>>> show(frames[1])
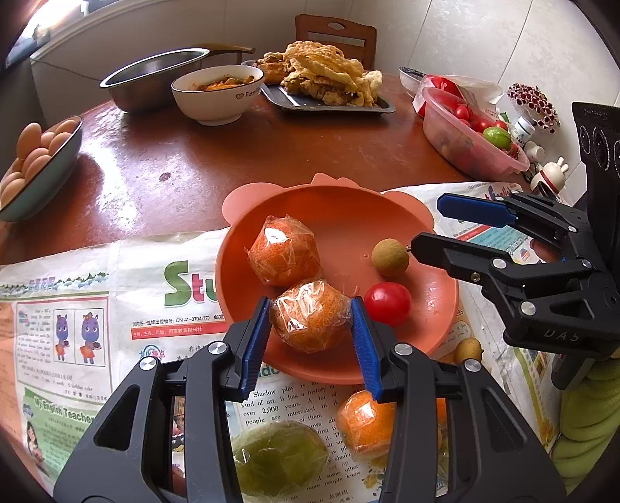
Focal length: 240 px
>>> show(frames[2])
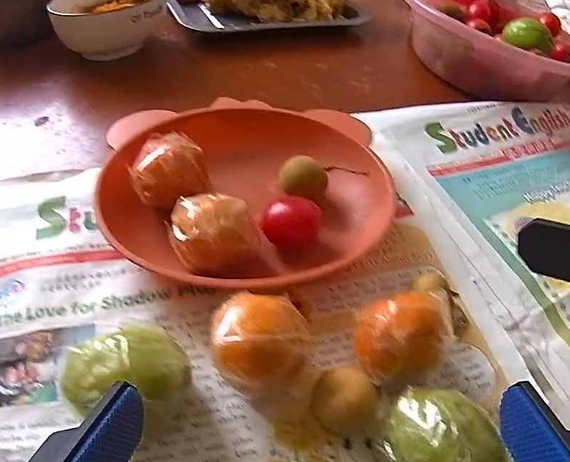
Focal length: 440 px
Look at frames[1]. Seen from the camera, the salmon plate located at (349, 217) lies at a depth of 7in.
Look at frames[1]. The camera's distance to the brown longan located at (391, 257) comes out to 6in.
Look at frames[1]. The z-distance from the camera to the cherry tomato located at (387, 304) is 5in.
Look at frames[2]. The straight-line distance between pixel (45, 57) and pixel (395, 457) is 17in.
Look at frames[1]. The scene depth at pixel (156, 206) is 7in.
